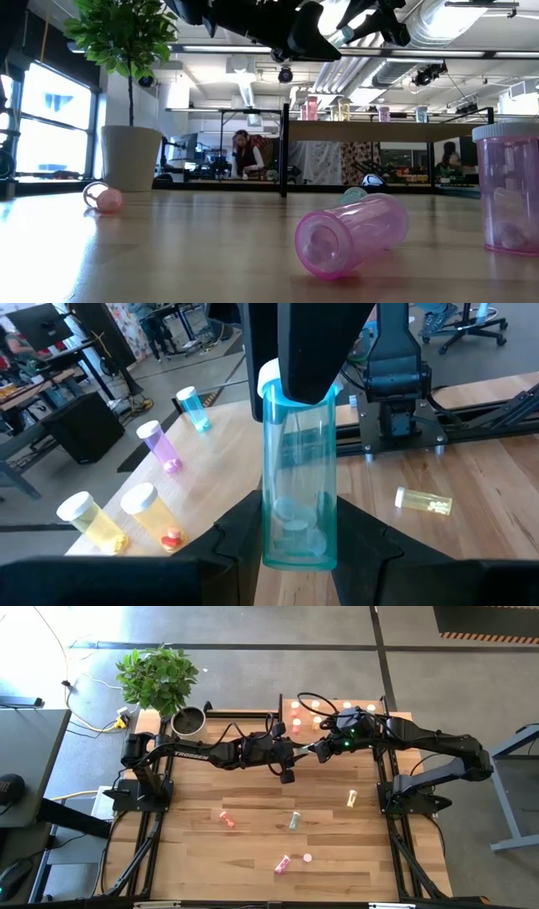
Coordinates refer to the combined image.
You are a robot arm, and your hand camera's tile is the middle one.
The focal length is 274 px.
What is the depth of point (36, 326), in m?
3.159
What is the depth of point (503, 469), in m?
0.366
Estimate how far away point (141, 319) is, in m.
5.000
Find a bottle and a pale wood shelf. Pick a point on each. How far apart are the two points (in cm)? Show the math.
Bottle: at (300, 471), depth ≈ 9.0 cm
Pale wood shelf: at (218, 463), depth ≈ 32.1 cm
Difference in the image plane ≈ 7.1 cm
Depth difference = 32.1 - 9.0 = 23.1 cm
Distance = sqrt(difference in the image plane^2 + depth difference^2) = sqrt(7.1^2 + 23.1^2) = 24.2 cm
